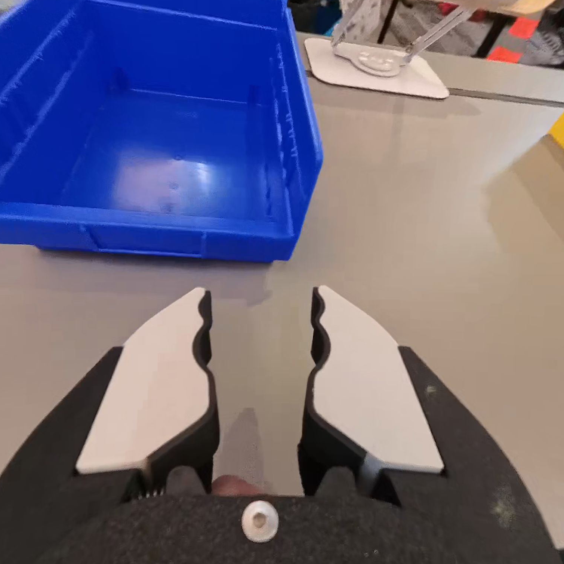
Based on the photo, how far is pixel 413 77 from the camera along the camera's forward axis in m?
0.554

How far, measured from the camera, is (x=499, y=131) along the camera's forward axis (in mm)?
494

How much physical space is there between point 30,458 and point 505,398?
27.5 cm

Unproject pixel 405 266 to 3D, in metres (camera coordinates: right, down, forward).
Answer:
(0.111, -0.012, 0.286)

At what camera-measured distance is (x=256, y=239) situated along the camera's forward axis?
211 millimetres

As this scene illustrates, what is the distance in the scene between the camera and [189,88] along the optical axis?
392mm

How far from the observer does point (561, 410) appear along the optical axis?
0.224 metres

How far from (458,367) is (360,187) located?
0.691 feet

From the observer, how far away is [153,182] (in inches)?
11.50

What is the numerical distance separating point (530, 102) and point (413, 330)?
0.582 meters

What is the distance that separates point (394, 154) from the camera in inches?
15.83

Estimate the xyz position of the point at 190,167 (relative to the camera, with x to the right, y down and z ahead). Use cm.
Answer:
(-9.5, -11.4, 31.6)

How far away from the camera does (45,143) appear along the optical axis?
0.796 ft

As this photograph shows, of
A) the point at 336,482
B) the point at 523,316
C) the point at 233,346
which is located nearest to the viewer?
the point at 336,482

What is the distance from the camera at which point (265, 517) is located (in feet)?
0.155

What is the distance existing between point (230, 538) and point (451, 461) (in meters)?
0.046

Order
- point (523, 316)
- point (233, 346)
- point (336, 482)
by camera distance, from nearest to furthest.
point (336, 482) → point (233, 346) → point (523, 316)

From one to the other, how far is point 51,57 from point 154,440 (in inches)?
13.42

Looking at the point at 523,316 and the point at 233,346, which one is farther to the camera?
the point at 523,316

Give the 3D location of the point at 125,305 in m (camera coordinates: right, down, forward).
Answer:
(-0.115, 0.018, 0.212)

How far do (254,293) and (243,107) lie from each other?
0.284 m

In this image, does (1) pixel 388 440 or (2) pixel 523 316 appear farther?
(2) pixel 523 316

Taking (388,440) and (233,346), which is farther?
(233,346)
